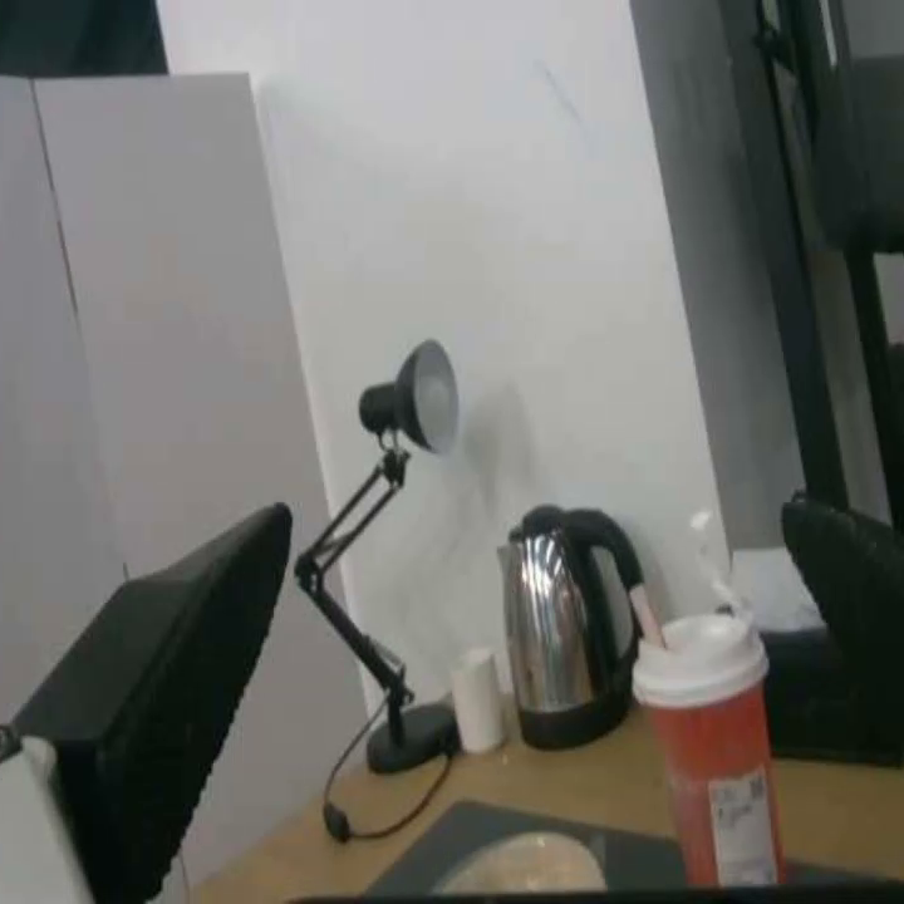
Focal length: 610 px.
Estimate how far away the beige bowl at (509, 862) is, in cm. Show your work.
Actual size ≈ 11.5 cm
Edges: (460, 864), (597, 861)
Size in pixels = √((597 − 460)² + (864 − 861)²) = 137 px
Distance from the camera = focal length × actual size / size in pixels = 610 × 11.5 / 137 = 51.2 cm
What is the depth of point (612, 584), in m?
0.88
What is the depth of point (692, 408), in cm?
79.3
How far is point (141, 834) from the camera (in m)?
0.07
